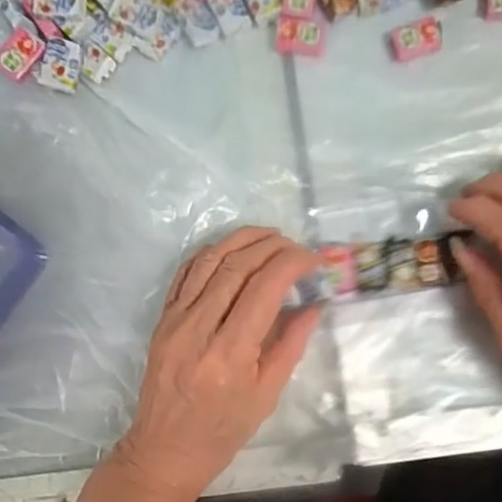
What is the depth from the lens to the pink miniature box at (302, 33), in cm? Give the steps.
Opposite edges: (275, 35), (324, 35)
True span parallel to the image plane: about 2.7 cm
Span in the image = 324 - 275 = 49 px
Focal length: about 580 px
Distance from the camera = focal length * true span / span in the image = 580 * 2.7 / 49 = 32.0 cm
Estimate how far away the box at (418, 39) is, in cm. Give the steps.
Opposite edges: (389, 48), (441, 29)
True span parallel to the image plane: about 3.1 cm
Span in the image = sqrt((441 - 389)^2 + (48 - 29)^2) = 55 px
Distance from the camera = focal length * true span / span in the image = 580 * 3.1 / 55 = 32.7 cm
